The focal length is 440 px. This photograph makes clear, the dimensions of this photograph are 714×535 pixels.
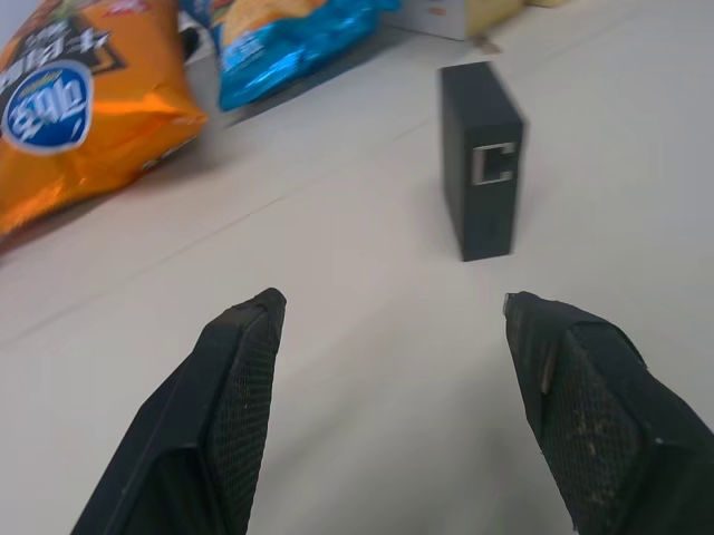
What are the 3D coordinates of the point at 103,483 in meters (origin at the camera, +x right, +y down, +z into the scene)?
(-0.033, 0.028, 0.057)

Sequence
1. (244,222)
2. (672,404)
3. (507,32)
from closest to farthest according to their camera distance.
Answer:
(672,404), (244,222), (507,32)

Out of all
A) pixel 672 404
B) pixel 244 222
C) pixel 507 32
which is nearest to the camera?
pixel 672 404

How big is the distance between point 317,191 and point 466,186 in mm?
91

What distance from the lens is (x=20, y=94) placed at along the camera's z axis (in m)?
0.237

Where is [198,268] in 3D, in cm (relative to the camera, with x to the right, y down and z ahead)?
(-7.0, 0.0, 19.4)

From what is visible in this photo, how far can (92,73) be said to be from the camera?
23.6cm

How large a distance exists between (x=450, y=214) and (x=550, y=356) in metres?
0.106

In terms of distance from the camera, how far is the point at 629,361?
66 mm

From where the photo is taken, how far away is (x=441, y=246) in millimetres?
166

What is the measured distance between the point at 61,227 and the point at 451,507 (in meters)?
0.261

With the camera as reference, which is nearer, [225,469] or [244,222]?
[225,469]

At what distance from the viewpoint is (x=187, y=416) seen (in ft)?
0.198

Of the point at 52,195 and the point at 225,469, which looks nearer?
the point at 225,469

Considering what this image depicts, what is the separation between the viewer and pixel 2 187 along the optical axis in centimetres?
23.6

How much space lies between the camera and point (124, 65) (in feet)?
0.794

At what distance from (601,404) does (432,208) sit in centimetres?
12.6

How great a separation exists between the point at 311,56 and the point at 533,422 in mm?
276

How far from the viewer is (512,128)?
0.409ft

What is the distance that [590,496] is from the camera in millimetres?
64

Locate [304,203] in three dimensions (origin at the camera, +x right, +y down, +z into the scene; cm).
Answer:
(-2.5, -3.1, 20.7)

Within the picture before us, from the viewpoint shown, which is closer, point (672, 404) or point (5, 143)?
point (672, 404)

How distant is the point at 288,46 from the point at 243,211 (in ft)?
0.440
